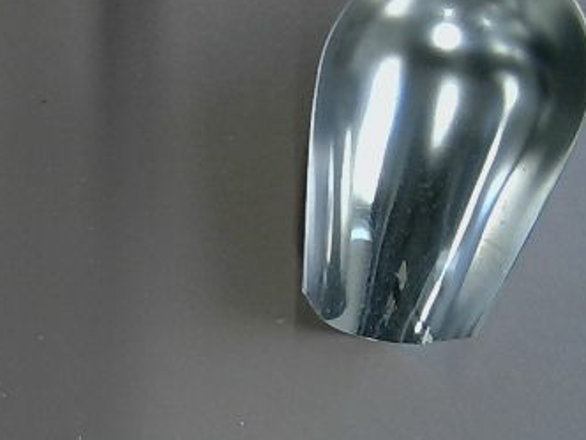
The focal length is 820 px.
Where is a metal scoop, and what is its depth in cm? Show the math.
Pixel: (447, 147)
Edges: (316, 77), (580, 123)
Size in pixels = sqrt((580 - 316)^2 + (123 - 77)^2) = 268 px
Real size ≈ 9.7 cm
Depth = focal length * real size / size in pixels = 820 * 9.7 / 268 = 29.7 cm
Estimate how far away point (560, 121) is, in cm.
29.8
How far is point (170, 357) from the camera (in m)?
0.34
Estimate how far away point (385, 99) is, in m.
0.31
